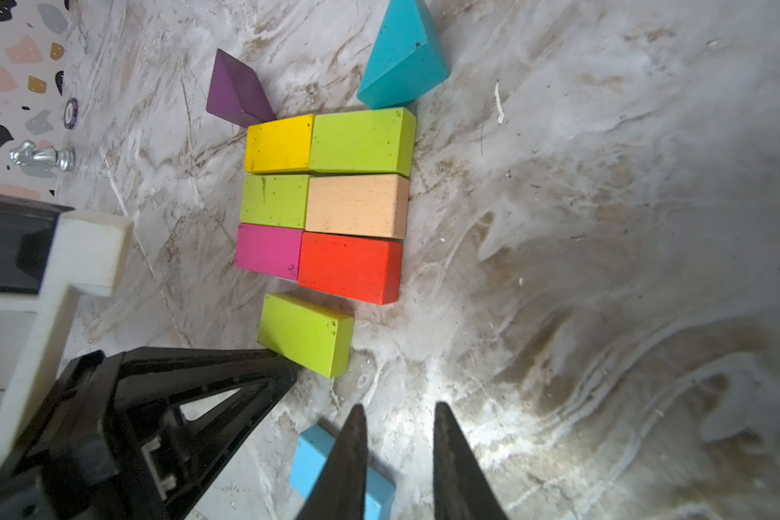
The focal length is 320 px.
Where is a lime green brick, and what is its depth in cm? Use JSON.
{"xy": [275, 195], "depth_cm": 19.6}
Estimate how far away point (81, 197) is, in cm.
39.6
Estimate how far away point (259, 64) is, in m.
0.237
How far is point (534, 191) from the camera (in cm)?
13.7
